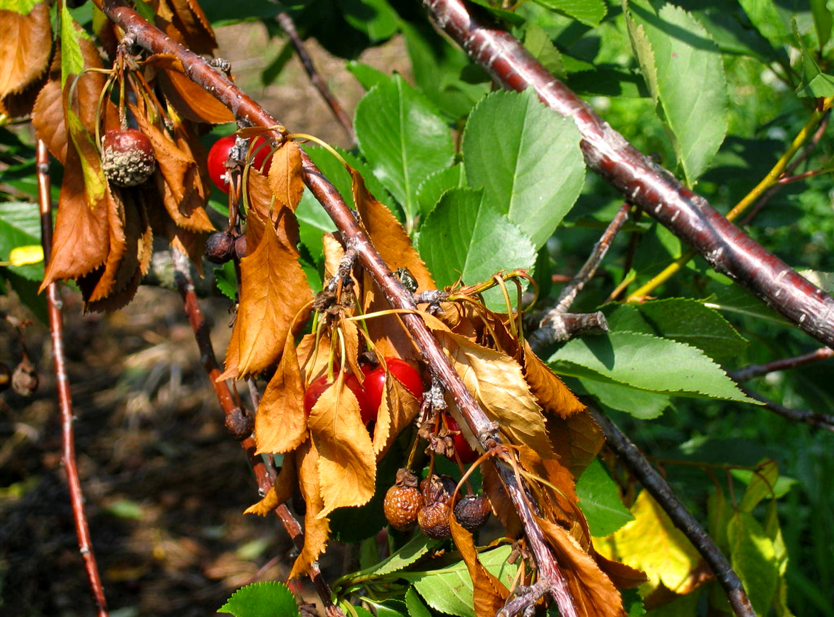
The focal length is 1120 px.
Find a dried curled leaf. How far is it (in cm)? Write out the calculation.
Position in the image: (343, 448)
Endpoints: (340, 373), (350, 505)
Apparent span = sqrt((350 - 340)^2 + (505 - 373)^2) = 132 px
True span ≈ 3.2 cm
Depth = focal length * true span / apparent span = 1120 * 3.2 / 132 = 27.2 cm
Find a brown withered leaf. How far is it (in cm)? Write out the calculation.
Position in the image: (269, 301)
Endpoints: (254, 373), (270, 223)
Apparent span = sqrt((270 - 254)^2 + (373 - 223)^2) = 151 px
True span ≈ 3.8 cm
Depth = focal length * true span / apparent span = 1120 * 3.8 / 151 = 28.2 cm
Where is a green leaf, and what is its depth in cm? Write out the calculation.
Position in the image: (646, 365)
Endpoints: (554, 354), (752, 402)
Apparent span = sqrt((752 - 554)^2 + (402 - 354)^2) = 204 px
True span ≈ 6.1 cm
Depth = focal length * true span / apparent span = 1120 * 6.1 / 204 = 33.5 cm
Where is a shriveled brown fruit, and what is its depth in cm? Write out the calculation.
Position in the image: (403, 501)
Endpoints: (399, 530), (406, 469)
Apparent span = sqrt((406 - 399)^2 + (530 - 469)^2) = 61 px
True span ≈ 1.6 cm
Depth = focal length * true span / apparent span = 1120 * 1.6 / 61 = 29.4 cm
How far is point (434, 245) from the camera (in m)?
0.349
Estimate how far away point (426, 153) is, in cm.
40.9
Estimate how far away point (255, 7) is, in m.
0.430
